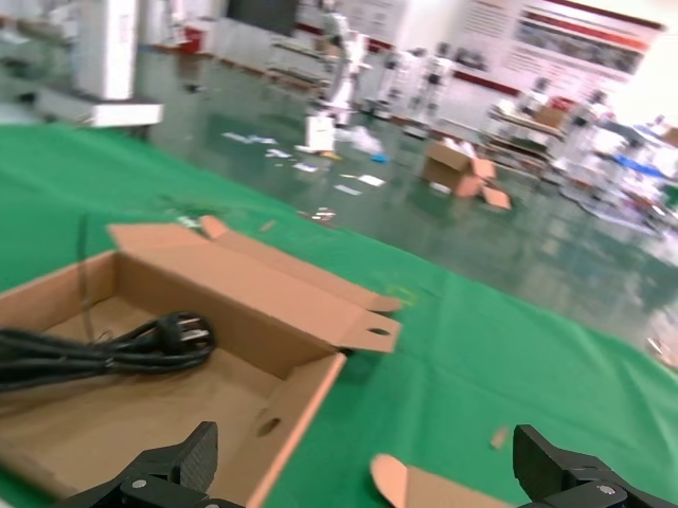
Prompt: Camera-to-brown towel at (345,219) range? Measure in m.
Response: I can't answer that: there isn't a brown towel in the photo.

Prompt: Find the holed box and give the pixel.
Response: (306,397)

